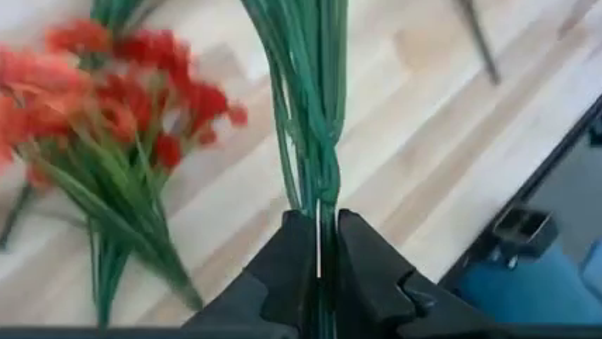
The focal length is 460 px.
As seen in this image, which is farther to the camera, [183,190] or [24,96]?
[183,190]

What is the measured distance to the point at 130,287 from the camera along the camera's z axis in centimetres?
33.7

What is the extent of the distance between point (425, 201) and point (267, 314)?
1.381 feet

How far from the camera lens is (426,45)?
449 millimetres

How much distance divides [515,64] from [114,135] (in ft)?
1.409

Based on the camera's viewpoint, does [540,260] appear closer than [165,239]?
No

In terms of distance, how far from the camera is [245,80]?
367mm

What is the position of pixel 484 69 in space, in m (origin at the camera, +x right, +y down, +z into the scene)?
(0.193, -0.106, 0.487)

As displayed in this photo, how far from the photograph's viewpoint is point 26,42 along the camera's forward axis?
0.293 metres

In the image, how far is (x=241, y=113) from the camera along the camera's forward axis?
36.7cm

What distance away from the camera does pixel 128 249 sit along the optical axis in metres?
0.323

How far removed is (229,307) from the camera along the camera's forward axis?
0.062 m

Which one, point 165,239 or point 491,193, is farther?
point 491,193

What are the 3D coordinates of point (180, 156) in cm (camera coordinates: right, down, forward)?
(-8.8, -0.9, 32.8)

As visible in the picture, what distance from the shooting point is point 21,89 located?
0.247m

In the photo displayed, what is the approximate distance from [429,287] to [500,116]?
0.479 metres

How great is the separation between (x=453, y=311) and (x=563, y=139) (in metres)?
0.570

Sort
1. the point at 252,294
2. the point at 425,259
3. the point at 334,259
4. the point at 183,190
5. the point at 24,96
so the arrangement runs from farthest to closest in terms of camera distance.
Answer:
the point at 425,259
the point at 183,190
the point at 24,96
the point at 334,259
the point at 252,294

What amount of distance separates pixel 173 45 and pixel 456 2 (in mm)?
300

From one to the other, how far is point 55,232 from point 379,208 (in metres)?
0.276

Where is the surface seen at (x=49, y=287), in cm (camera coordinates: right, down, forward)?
(-17.7, 8.3, 31.2)

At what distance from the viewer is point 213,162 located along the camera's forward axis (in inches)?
14.14

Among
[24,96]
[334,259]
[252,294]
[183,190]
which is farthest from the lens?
[183,190]
